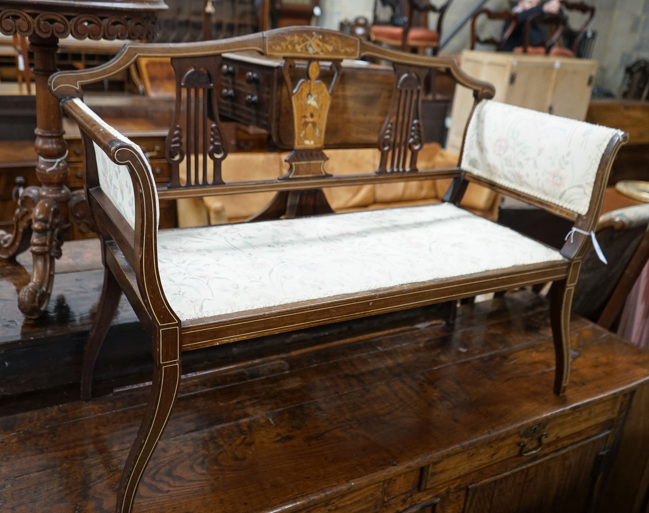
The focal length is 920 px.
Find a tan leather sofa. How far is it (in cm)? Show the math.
Pixel: (333, 194)
Endpoints: (177, 200), (496, 194)
Size in pixels = √((496 - 177)² + (200 - 194)²) = 319 px
Real size ≈ 137.1 cm
Distance from the camera = focal length × real size / size in pixels = 920 × 137.1 / 319 = 395.4 cm
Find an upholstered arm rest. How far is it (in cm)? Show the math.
Pixel: (113, 163)
Endpoints: (76, 98), (156, 226)
Size in pixels = √((156 - 76)² + (226 - 98)²) = 151 px
Real size ≈ 28.2 cm
Distance from the camera = focal length × real size / size in pixels = 920 × 28.2 / 151 = 171.8 cm
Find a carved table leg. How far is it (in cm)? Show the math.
Pixel: (49, 179)
Endpoints: (37, 316), (51, 37)
Size in pixels = √((51 - 37)² + (316 - 37)²) = 279 px
Real size ≈ 65.7 cm
Distance from the camera = focal length × real size / size in pixels = 920 × 65.7 / 279 = 216.6 cm
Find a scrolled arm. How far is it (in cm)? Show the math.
Pixel: (139, 203)
Endpoints: (77, 98), (172, 323)
Size in pixels = √((172 - 77)² + (323 - 98)²) = 244 px
Real size ≈ 43.6 cm
Distance from the camera = focal length × real size / size in pixels = 920 × 43.6 / 244 = 164.4 cm
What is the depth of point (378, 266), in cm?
200.1
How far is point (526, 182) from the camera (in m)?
2.27
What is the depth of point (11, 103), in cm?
360.0
